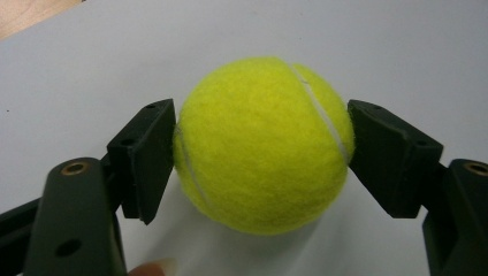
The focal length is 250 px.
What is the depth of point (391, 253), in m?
0.116
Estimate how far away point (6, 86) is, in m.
0.137
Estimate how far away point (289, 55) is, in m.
0.164
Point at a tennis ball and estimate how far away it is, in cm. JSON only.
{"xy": [262, 140], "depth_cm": 7.3}
